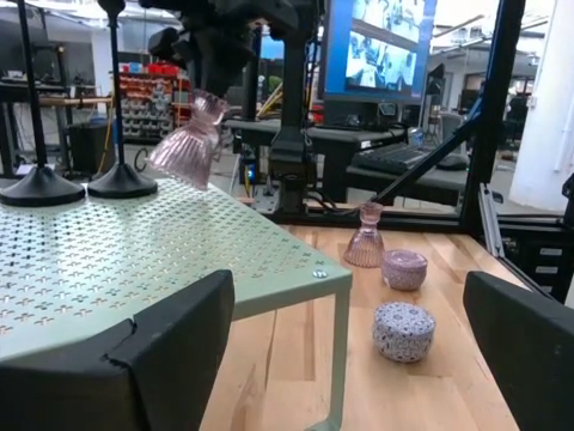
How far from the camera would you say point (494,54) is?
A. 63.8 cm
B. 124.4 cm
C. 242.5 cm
A
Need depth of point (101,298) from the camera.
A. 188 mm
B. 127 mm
A
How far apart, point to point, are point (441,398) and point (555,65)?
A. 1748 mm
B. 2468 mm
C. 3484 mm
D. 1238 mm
C
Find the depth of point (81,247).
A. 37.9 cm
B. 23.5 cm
B
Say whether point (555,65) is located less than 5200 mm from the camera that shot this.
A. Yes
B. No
A
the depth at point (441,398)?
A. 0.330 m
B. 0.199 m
A
